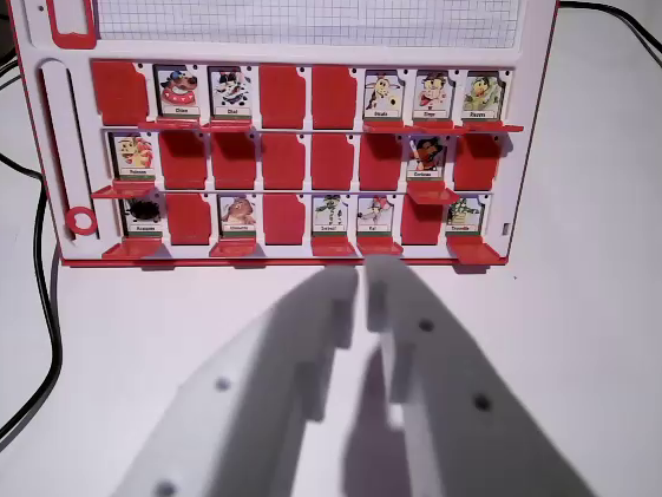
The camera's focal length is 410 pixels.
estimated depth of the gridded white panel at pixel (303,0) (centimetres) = 22.5
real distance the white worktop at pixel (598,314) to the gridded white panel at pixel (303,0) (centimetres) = 28.1
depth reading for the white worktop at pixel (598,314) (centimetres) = 29.3
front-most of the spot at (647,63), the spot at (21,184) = spot at (21,184)
